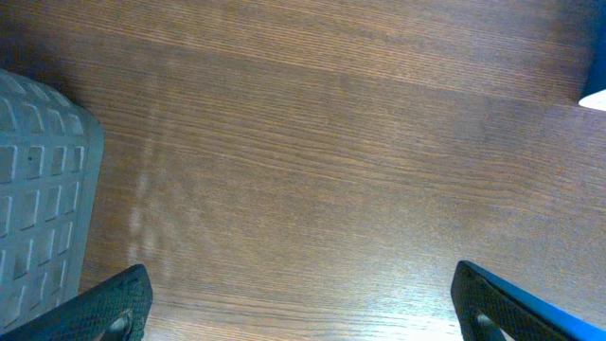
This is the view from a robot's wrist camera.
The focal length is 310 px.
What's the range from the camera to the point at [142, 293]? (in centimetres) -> 9.1 centimetres
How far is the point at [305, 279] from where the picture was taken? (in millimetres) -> 319 millimetres
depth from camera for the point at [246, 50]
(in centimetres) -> 30.3 centimetres
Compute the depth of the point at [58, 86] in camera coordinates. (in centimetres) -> 30.8 centimetres
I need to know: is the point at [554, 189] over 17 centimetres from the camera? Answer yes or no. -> yes
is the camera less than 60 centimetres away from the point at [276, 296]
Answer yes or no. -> yes
